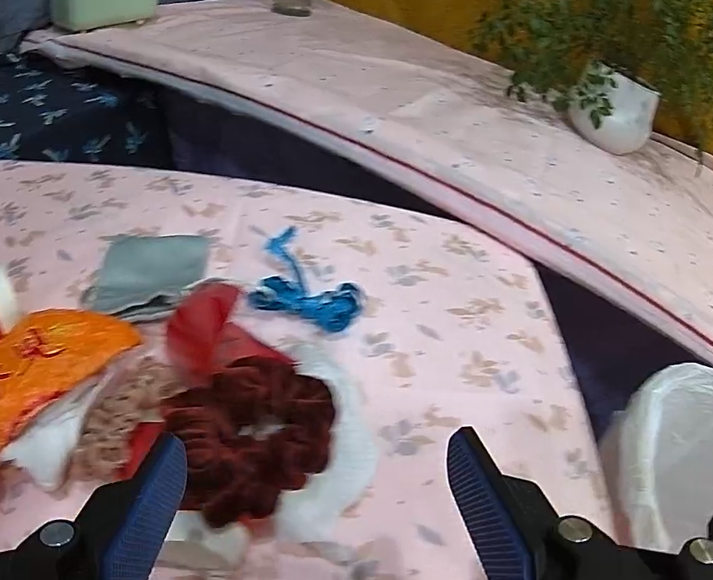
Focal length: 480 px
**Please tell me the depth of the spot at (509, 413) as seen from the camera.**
308 millimetres

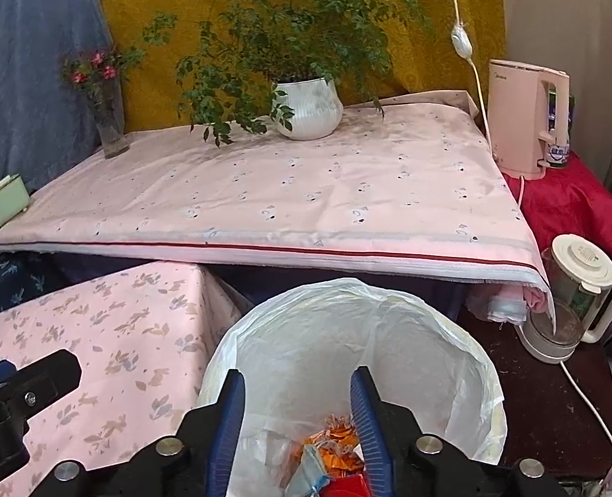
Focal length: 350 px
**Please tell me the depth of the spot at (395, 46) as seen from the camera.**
768 millimetres

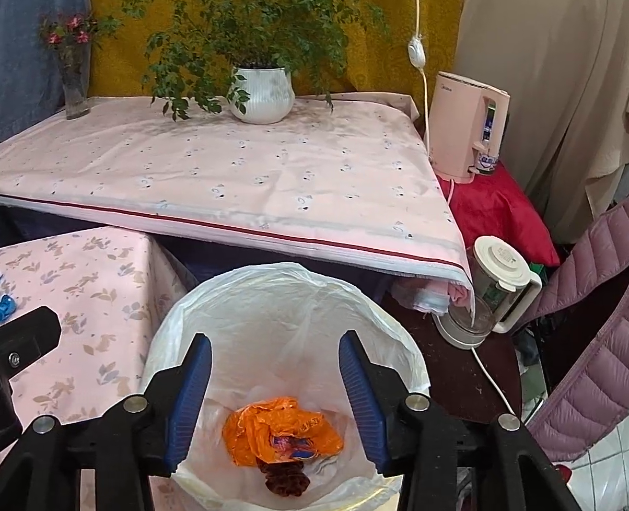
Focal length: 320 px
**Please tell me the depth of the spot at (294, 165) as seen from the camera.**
535 millimetres

